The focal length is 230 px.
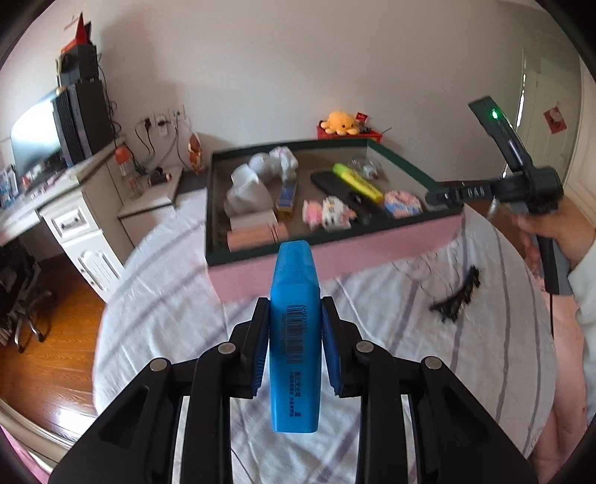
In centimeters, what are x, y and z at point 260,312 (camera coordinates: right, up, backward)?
(-1.5, -3.1, -10.1)

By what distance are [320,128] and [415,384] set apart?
4.294ft

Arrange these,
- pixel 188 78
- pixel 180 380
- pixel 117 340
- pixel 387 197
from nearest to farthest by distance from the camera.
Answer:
pixel 180 380 < pixel 117 340 < pixel 387 197 < pixel 188 78

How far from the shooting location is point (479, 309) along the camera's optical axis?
172 mm

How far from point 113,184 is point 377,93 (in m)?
1.578

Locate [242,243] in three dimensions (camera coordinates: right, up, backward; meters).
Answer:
(-0.042, 0.001, -0.187)

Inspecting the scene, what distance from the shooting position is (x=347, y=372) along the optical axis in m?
0.068

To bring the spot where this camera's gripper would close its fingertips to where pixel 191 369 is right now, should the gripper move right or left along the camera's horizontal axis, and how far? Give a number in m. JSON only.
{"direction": "left", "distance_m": 0.038}

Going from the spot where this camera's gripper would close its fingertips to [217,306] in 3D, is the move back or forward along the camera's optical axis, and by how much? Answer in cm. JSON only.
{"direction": "forward", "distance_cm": 6.2}

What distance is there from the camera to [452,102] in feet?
4.161

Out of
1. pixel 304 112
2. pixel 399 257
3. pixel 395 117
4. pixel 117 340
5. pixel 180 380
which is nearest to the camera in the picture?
pixel 180 380

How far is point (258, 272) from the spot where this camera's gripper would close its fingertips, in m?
0.060

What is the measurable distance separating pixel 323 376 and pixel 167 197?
3.277 feet

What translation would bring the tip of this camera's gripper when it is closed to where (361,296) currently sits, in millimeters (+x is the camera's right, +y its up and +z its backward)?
(63, -12, -69)

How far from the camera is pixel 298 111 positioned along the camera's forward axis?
3.777 feet

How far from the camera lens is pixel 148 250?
0.810 ft

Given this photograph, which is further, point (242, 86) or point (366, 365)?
point (242, 86)

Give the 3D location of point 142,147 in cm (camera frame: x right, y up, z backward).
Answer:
(-82.7, 53.7, -98.4)

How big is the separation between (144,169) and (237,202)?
46.81 inches

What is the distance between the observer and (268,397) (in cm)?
13.5

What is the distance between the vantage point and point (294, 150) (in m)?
0.359

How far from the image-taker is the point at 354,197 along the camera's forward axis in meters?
0.292

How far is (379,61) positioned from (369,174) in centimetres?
129.3

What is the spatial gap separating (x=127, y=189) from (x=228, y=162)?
898 millimetres

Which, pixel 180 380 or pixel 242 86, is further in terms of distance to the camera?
pixel 242 86

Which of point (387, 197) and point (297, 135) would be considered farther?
point (297, 135)

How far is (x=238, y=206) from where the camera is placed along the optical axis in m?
0.256
